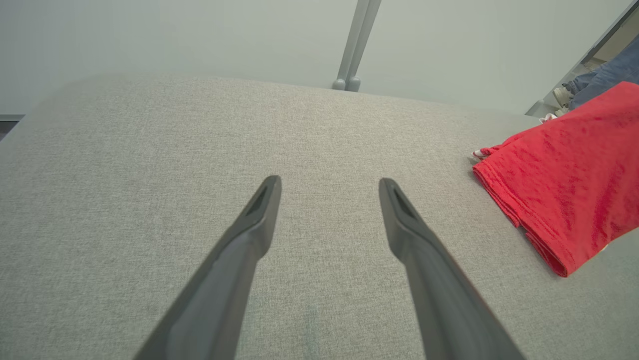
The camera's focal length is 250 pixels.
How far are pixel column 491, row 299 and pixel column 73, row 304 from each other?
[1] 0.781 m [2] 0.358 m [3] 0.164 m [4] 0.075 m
2
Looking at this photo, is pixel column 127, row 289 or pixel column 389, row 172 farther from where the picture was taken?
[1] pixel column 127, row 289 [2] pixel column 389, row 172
2
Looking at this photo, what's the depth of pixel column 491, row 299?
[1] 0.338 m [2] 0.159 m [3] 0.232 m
3
